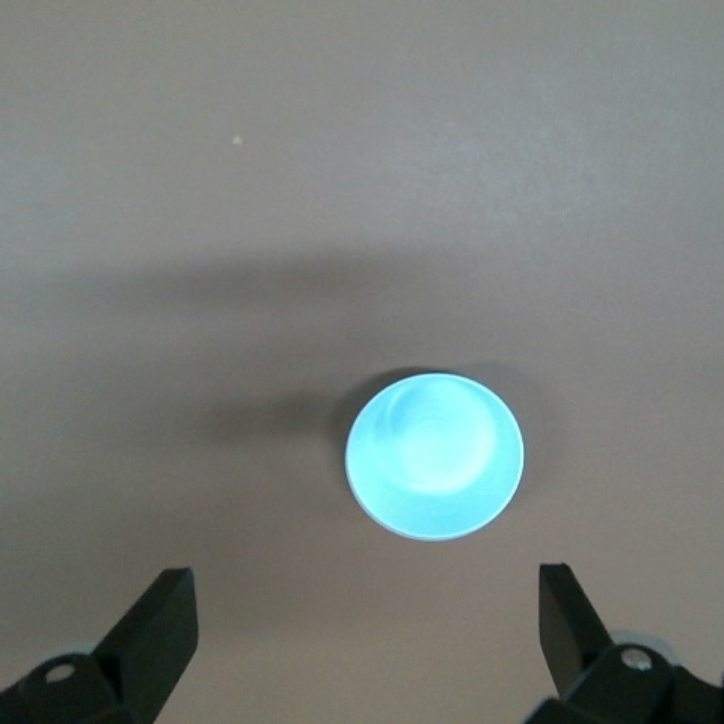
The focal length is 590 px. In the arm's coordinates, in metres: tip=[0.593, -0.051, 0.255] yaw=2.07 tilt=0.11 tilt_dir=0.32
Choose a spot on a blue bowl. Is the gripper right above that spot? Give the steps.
Blue bowl: at (435, 448)
Going straight down, the gripper lands at: (394, 363)
Gap right in the picture ≈ 0.029 m
Gap up in the picture ≈ -0.064 m
Picture right, in the arm's axes = (cos(yaw), sin(yaw)) = (cos(2.07), sin(2.07)) = (-0.479, 0.878)
Picture up, in the arm's axes = (-sin(yaw), cos(yaw)) = (-0.878, -0.479)
Move = gap right × picture right + gap up × picture up = 0.029 × (-0.479, 0.878) + (-0.064) × (-0.878, -0.479) = (0.042, 0.056) m
Target = tip + move = (0.593, -0.051) + (0.042, 0.056) = (0.635, 0.005) m
Distance to move = √(0.042² + 0.056²) = 0.070 m
Lined up (within 0.02 m)? 0.070 ≥ 0.02, so no
